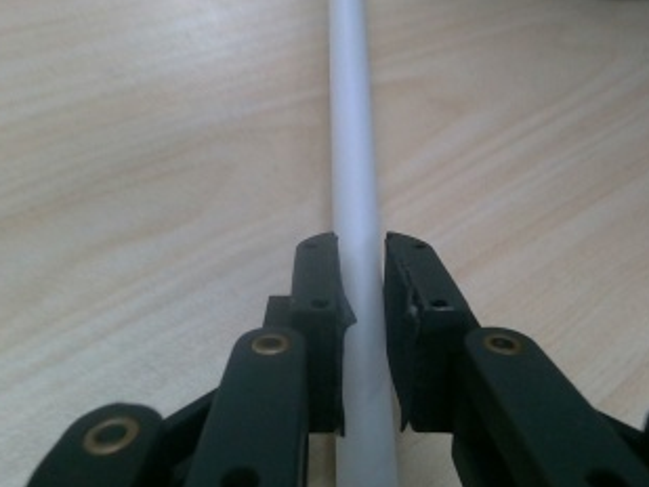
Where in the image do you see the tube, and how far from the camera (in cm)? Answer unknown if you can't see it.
<353, 202>, 11.1cm
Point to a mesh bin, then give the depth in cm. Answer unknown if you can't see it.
unknown
